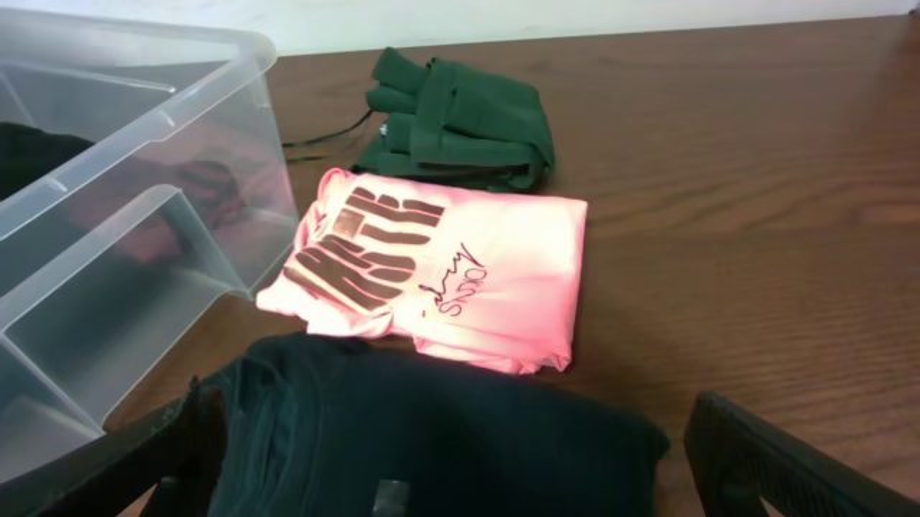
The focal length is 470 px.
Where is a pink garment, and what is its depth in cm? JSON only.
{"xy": [433, 263], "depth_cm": 26.5}
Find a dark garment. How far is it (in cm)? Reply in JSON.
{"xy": [467, 138], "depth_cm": 30.6}
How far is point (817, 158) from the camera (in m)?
0.363
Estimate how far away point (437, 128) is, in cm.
30.5
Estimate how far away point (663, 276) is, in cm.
29.0
